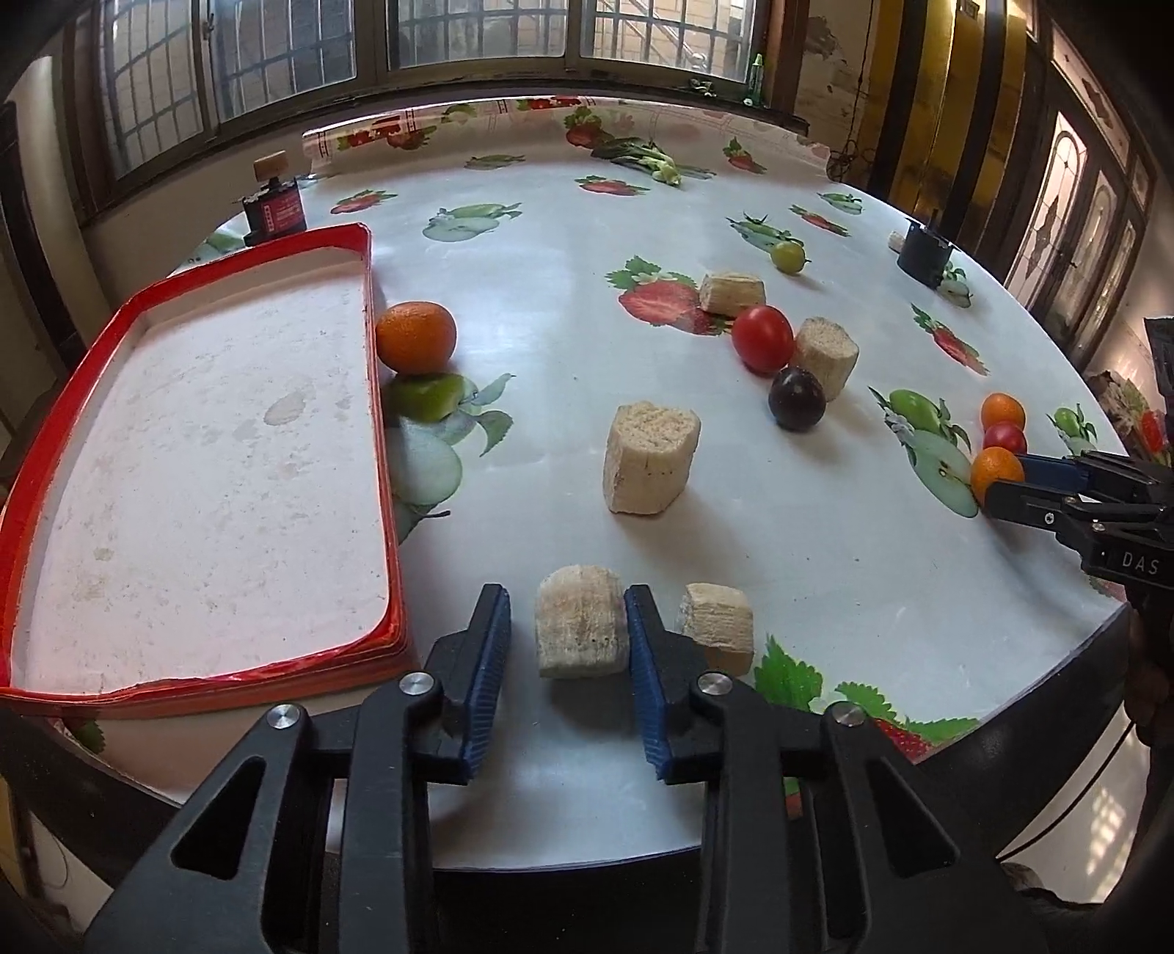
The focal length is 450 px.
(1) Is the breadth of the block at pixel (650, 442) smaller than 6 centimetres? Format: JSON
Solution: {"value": true}
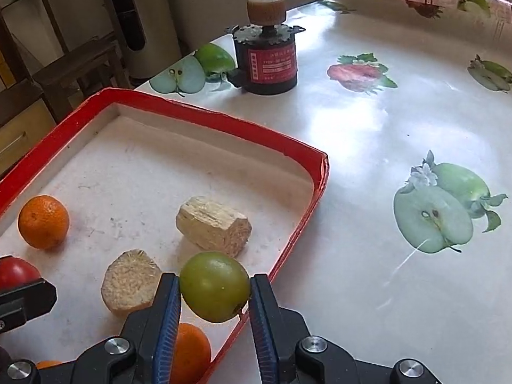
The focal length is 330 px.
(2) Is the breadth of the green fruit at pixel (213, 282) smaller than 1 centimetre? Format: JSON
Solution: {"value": false}
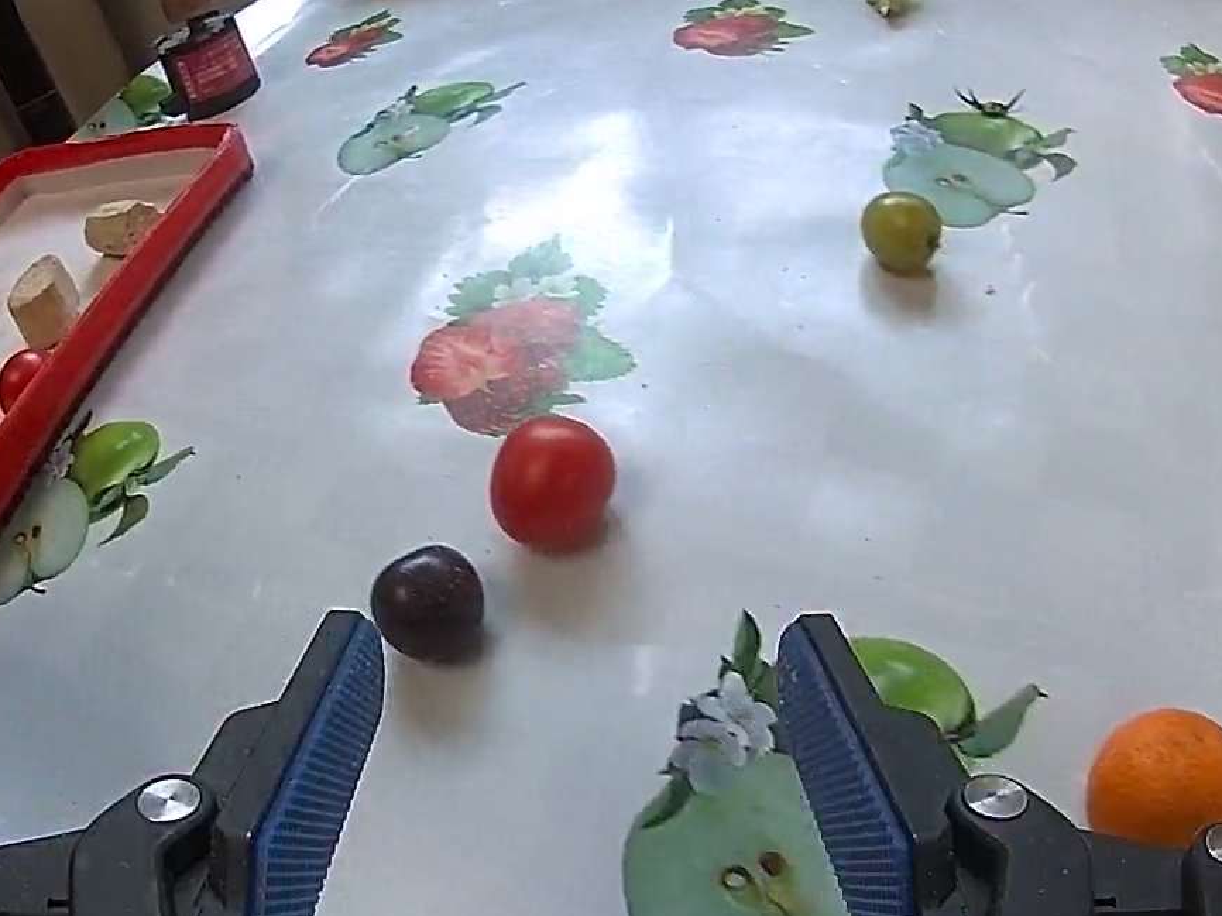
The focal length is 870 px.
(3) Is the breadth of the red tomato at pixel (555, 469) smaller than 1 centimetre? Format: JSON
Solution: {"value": false}
